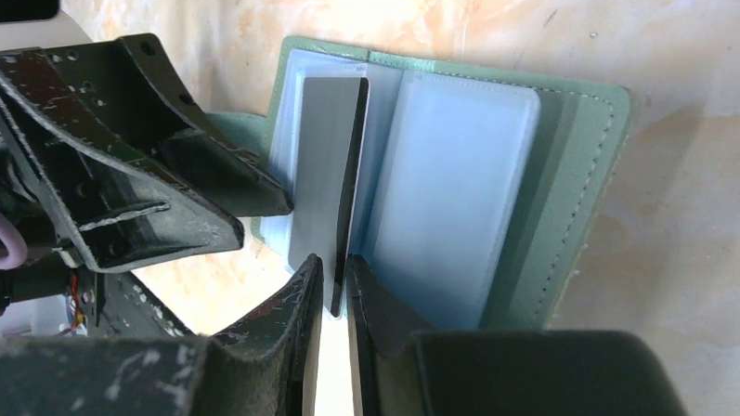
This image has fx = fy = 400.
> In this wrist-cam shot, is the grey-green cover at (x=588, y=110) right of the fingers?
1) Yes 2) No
1
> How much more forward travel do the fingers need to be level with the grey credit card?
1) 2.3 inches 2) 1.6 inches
2
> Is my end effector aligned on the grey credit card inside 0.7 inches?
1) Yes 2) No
2
